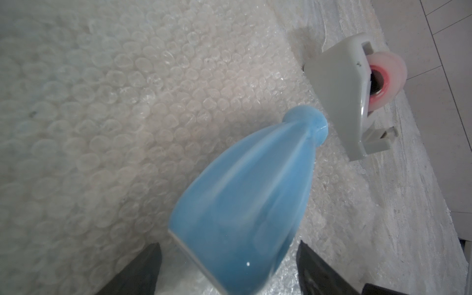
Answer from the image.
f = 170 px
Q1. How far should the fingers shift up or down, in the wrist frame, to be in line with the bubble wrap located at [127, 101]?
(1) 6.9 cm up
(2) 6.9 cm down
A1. (1) 6.9 cm up

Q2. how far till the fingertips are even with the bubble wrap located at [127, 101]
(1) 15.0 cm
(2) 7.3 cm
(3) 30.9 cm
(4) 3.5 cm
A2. (4) 3.5 cm

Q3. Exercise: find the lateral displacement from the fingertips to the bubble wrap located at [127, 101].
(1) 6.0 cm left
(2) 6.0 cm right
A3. (1) 6.0 cm left

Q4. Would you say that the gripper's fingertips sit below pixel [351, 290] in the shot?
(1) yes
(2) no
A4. (2) no

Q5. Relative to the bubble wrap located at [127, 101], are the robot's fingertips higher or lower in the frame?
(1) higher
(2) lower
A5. (2) lower

